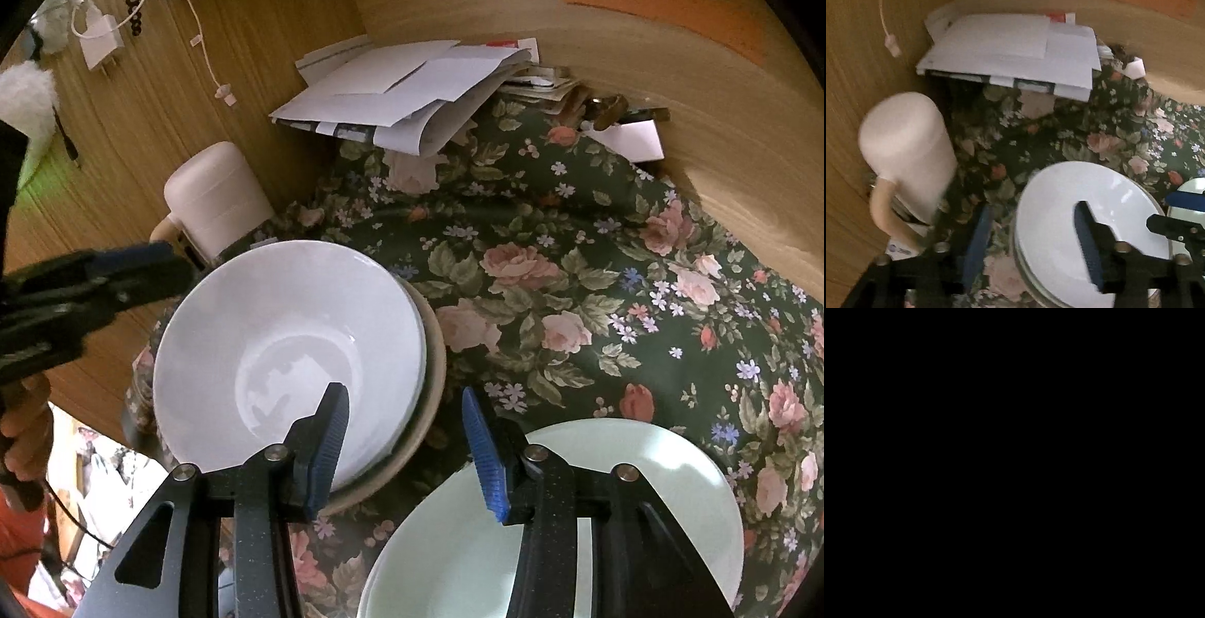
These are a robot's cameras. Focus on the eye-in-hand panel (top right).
the cream lidded jug near (906, 157) distance from the spot at pixel (983, 144) = 16.7 cm
camera range to the spot at pixel (983, 144) = 30.9 cm
the cream lidded jug near (906, 157) depth estimate = 14.7 cm
line length the spot at pixel (1202, 144) to the spot at pixel (1172, 227) = 31.8 cm
sensor-to-spot at pixel (1172, 227) distance = 13.1 cm
the spot at pixel (895, 12) distance to camera = 16.3 cm
range to the spot at pixel (1096, 265) = 6.9 cm
far object the spot at pixel (1077, 55) vs the spot at pixel (876, 104) = the spot at pixel (1077, 55)
